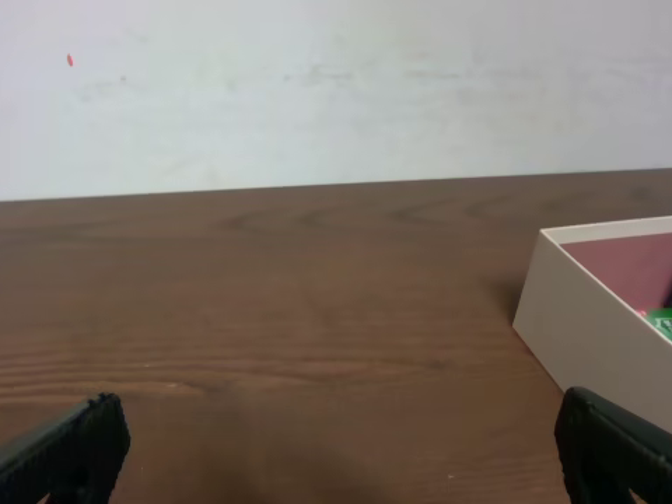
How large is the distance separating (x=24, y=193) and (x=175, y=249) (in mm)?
254

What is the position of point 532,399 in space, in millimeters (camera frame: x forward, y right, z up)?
(312, 135, -101)

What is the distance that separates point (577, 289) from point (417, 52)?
1.201 ft

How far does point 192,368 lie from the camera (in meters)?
0.332

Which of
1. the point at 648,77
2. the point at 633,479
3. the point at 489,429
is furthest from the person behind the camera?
the point at 648,77

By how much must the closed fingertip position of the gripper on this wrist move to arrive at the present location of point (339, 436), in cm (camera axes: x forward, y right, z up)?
(19.0, 0.4, -8.2)

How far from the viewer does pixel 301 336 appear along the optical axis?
1.192ft

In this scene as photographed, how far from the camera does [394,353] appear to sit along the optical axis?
0.348m

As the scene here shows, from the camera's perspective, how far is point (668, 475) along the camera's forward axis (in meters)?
0.065

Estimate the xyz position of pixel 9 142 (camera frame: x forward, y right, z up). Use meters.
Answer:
(0.531, -0.389, 0.131)

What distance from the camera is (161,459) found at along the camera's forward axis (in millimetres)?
268

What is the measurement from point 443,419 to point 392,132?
0.392 metres

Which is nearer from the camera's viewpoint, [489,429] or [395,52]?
[489,429]

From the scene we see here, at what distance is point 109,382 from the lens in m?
0.318

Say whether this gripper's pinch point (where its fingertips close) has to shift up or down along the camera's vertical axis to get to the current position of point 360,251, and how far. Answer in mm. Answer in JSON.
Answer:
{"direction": "up", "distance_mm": 34}

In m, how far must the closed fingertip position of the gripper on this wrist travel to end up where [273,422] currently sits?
0.216

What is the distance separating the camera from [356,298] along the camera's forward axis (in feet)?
1.332

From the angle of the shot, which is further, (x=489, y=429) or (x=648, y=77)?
(x=648, y=77)

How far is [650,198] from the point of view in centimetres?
59.8

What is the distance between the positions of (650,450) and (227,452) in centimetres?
25.1

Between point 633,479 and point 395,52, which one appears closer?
point 633,479

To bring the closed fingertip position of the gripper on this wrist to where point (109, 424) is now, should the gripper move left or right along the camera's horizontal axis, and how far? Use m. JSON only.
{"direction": "left", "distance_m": 0.043}

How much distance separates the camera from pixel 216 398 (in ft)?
1.011

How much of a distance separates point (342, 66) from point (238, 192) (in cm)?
20.4

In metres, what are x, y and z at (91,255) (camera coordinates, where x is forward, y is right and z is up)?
(0.462, -0.251, -0.004)

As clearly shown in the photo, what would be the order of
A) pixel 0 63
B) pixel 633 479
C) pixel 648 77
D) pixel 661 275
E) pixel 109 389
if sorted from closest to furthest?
pixel 633 479
pixel 109 389
pixel 661 275
pixel 0 63
pixel 648 77

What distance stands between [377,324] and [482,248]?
173 mm
